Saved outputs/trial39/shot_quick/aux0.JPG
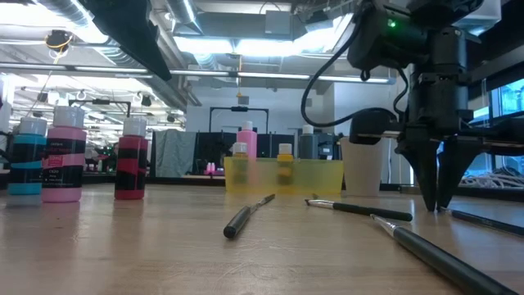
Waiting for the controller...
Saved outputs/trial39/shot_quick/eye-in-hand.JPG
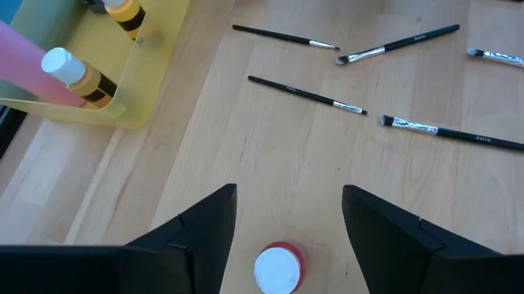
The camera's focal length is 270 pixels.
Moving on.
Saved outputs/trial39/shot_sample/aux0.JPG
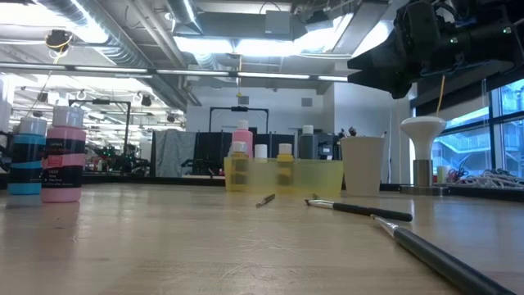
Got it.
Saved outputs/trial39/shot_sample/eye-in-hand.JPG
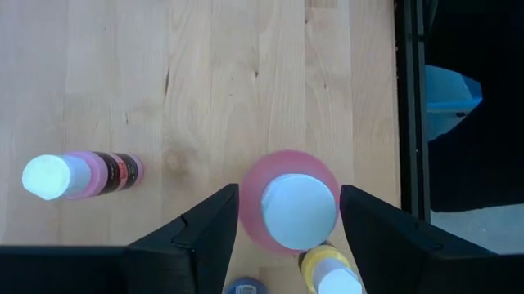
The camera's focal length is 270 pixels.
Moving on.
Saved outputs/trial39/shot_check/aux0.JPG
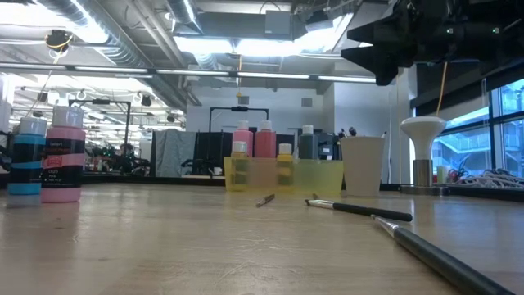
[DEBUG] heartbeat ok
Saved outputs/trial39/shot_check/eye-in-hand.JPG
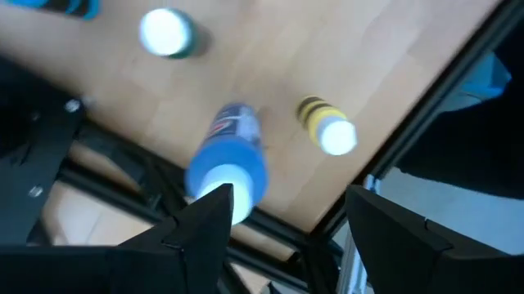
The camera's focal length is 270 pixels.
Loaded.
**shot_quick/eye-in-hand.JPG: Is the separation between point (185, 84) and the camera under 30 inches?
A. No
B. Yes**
B. Yes

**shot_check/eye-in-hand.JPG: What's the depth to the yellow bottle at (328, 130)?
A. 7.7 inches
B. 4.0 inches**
A. 7.7 inches

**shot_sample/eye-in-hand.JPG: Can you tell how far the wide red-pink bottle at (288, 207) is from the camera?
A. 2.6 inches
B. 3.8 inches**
B. 3.8 inches

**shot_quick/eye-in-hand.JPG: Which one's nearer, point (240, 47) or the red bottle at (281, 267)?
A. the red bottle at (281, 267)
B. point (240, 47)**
A. the red bottle at (281, 267)

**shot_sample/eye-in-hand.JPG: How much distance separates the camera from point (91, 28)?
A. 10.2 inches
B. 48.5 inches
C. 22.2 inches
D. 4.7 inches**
A. 10.2 inches

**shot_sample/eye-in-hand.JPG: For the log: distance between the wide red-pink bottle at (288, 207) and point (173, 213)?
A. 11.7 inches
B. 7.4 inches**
B. 7.4 inches

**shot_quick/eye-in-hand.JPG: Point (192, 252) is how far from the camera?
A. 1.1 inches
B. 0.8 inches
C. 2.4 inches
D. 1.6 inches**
C. 2.4 inches

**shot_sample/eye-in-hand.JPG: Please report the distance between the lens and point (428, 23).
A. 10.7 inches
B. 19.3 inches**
A. 10.7 inches

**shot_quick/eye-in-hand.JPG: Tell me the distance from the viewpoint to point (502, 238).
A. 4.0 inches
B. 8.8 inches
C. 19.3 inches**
B. 8.8 inches

